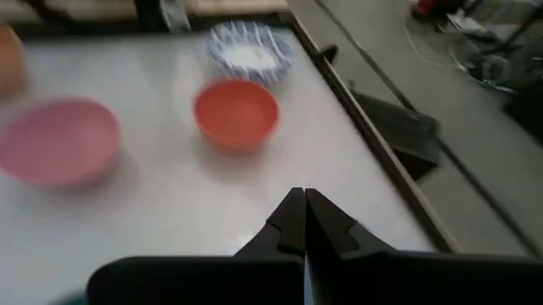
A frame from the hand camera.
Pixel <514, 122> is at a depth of 2.015m.
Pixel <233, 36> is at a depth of 0.687m.
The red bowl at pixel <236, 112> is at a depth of 0.571m.
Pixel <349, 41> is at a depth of 2.316m.
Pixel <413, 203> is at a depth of 0.546m.
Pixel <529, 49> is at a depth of 2.201m.
